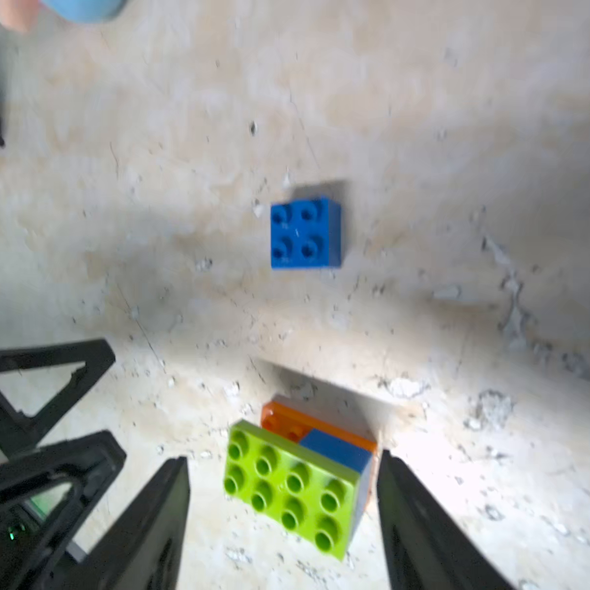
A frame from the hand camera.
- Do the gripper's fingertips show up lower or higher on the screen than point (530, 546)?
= higher
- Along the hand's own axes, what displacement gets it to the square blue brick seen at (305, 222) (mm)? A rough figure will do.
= right by 15, up by 44 and forward by 89
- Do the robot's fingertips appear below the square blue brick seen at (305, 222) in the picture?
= yes
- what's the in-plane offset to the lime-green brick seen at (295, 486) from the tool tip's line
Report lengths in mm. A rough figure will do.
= right by 9 and down by 43
